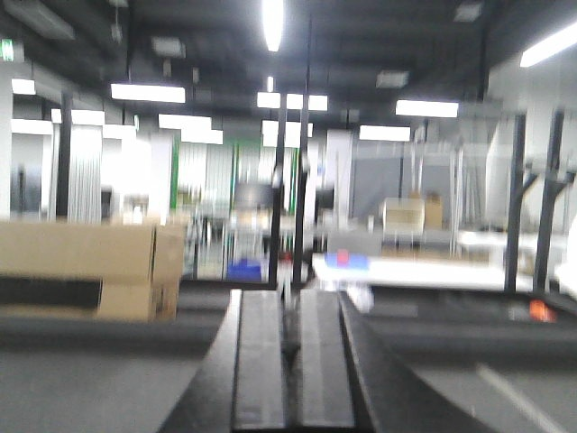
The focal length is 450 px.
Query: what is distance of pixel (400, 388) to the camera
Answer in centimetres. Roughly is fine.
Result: 7 centimetres.
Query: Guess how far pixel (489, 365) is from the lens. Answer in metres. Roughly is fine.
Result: 1.00 metres.
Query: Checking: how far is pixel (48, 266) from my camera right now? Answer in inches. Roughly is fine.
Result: 41 inches.
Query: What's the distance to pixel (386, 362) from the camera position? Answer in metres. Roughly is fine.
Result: 0.08 metres.
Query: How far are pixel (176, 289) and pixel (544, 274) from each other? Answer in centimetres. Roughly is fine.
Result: 171 centimetres.
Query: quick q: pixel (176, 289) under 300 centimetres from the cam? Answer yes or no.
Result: Yes.
